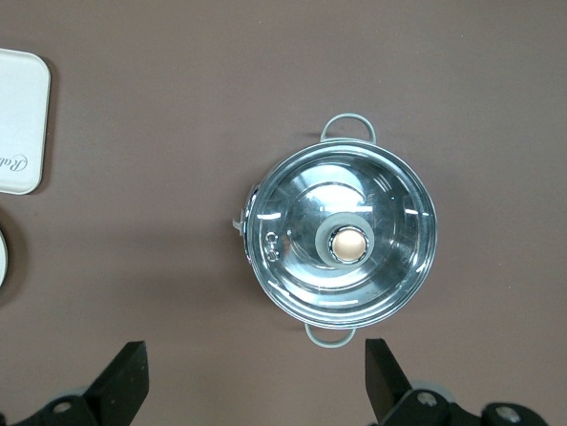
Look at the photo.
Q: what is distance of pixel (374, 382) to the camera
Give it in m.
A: roughly 0.135 metres
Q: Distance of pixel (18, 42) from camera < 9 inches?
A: no
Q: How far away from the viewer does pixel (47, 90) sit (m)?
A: roughly 0.573 metres
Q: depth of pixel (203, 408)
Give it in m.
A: roughly 0.629 metres
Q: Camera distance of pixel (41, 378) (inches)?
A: roughly 24.4 inches
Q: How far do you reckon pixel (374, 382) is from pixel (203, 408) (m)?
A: roughly 0.588 metres
